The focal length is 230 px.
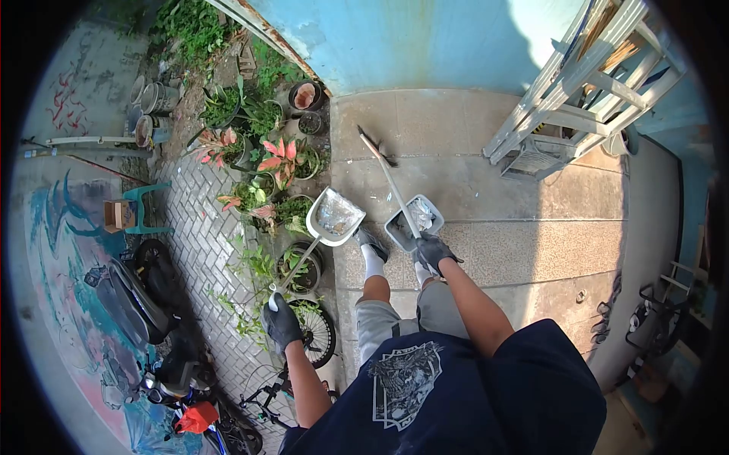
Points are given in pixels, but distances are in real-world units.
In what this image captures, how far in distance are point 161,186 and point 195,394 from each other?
2.475m

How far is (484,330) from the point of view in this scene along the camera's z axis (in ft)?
1.231

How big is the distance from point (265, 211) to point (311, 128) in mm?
595

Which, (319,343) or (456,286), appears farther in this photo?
(319,343)

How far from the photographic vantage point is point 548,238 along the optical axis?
1146 millimetres

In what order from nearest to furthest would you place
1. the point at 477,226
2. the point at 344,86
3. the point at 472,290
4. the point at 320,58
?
the point at 472,290 < the point at 320,58 < the point at 344,86 < the point at 477,226

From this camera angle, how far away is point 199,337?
1.832m

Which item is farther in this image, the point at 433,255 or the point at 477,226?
the point at 477,226

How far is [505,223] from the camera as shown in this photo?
1202 mm

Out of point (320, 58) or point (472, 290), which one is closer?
point (472, 290)

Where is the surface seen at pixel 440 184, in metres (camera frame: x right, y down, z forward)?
(0.414, -0.257, 1.252)

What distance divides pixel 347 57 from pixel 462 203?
3.215 feet

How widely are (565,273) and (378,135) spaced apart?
5.164 feet

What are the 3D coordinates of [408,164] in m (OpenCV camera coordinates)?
(0.240, -0.375, 1.272)

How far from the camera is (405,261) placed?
1.362 meters

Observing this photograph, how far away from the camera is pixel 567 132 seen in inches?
36.46

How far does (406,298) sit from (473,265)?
458mm

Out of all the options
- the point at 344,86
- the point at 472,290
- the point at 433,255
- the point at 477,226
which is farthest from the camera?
the point at 477,226

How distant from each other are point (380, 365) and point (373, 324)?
0.333m

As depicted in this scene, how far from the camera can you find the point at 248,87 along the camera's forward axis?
148.5 cm

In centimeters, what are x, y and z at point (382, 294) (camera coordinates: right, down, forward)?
(6.4, 25.8, 91.6)

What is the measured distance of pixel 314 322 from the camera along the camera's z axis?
5.037ft

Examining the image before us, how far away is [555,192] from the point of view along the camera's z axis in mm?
1092
